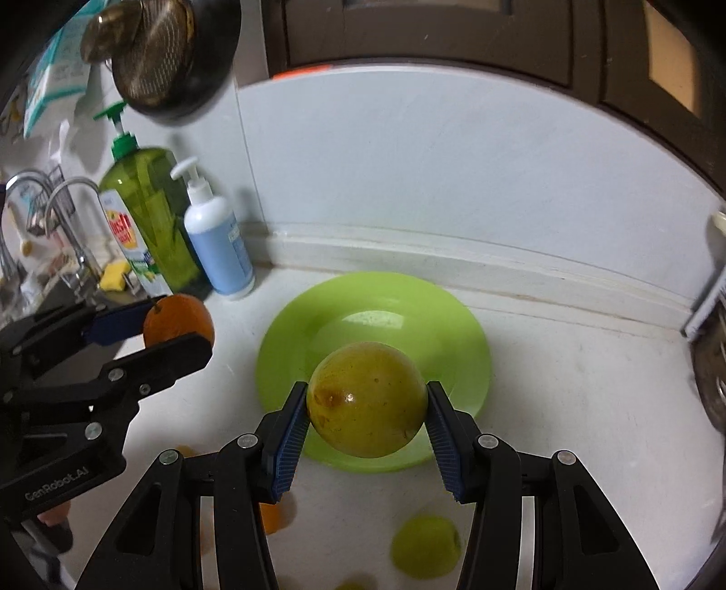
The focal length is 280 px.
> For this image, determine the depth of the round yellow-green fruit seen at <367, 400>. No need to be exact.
roughly 0.09 m
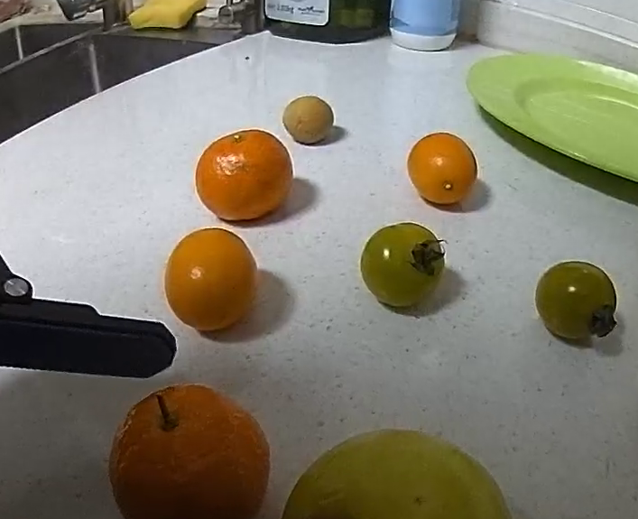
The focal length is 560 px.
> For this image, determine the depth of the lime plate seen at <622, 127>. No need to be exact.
roughly 0.33 m
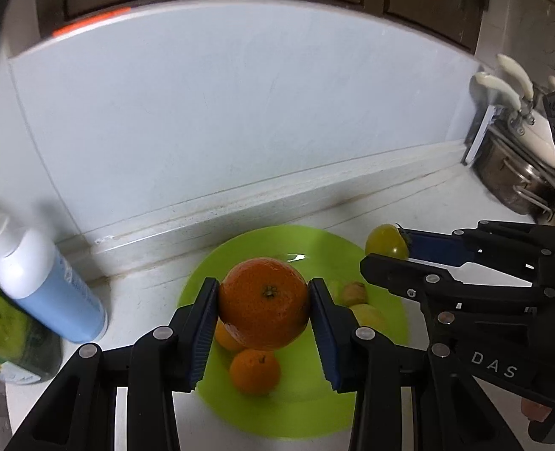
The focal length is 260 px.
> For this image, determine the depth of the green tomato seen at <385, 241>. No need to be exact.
roughly 0.14 m
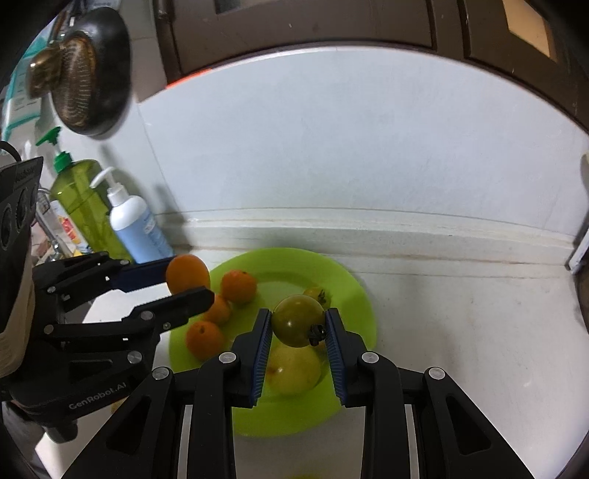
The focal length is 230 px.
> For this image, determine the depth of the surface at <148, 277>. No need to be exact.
roughly 0.14 m
